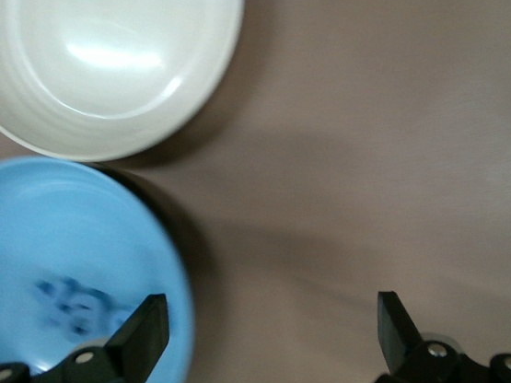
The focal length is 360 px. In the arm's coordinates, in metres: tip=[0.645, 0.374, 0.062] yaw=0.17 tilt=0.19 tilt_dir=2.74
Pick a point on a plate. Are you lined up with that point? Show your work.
Plate: at (135, 47)
Where the gripper would land: (293, 261)
Offset right in the image ≈ -0.101 m
Offset up in the image ≈ 0.138 m
Image right, in the arm's axes = (cos(yaw), sin(yaw)) = (cos(0.17), sin(0.17)) = (0.986, 0.169)
Image up, in the arm's axes = (-sin(yaw), cos(yaw)) = (-0.169, 0.986)
Move = offset right × image right + offset up × image up = -0.101 × (0.986, 0.169) + 0.138 × (-0.169, 0.986) = (-0.123, 0.119) m
Target = tip + move = (0.645, 0.374) + (-0.123, 0.119) = (0.522, 0.493) m
Distance to move = √((-0.123)² + 0.119²) = 0.171 m
Lined up (within 0.02 m)? 0.171 ≥ 0.02, so no
